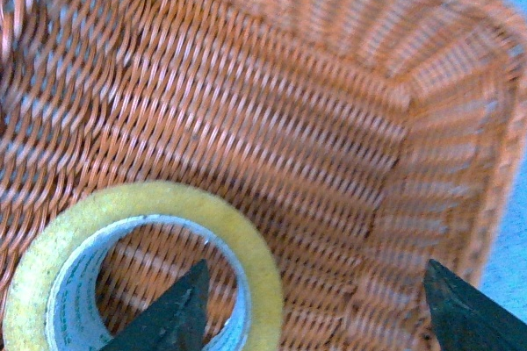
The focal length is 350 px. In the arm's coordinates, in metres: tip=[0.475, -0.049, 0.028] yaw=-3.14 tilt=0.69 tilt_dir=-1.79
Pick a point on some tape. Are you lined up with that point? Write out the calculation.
Tape: at (54, 330)
Spot straight below the gripper: (276, 259)
Offset right in the image ≈ -0.088 m
Offset up in the image ≈ -0.029 m
Image right, in the arm's axes = (cos(yaw), sin(yaw)) = (cos(-3.14), sin(-3.14)) = (-1.000, -0.002)
Image up, in the arm's axes = (-sin(yaw), cos(yaw)) = (0.002, -1.000)
Move = offset right × image right + offset up × image up = -0.088 × (-1.000, -0.002) + (-0.029) × (0.002, -1.000) = (0.088, 0.029) m
New position = tip + move = (0.475, -0.049) + (0.088, 0.029) = (0.563, -0.020) m
Length of the move = √(0.088² + 0.029²) = 0.093 m
Lined up (within 0.02 m)? 0.093 ≥ 0.02, so no
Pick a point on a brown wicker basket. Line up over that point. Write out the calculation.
Brown wicker basket: at (356, 111)
Spot straight below the gripper: (276, 259)
Offset right in the image ≈ 0.056 m
Offset up in the image ≈ 0.090 m
Image right, in the arm's axes = (cos(yaw), sin(yaw)) = (cos(-3.14), sin(-3.14)) = (-1.000, -0.002)
Image up, in the arm's axes = (-sin(yaw), cos(yaw)) = (0.002, -1.000)
Move = offset right × image right + offset up × image up = 0.056 × (-1.000, -0.002) + 0.090 × (0.002, -1.000) = (-0.056, -0.090) m
New position = tip + move = (0.475, -0.049) + (-0.056, -0.090) = (0.419, -0.139) m
Length of the move = √((-0.056)² + (-0.090)²) = 0.106 m
Already lined up (within 0.02 m)? 0.106 ≥ 0.02, so no
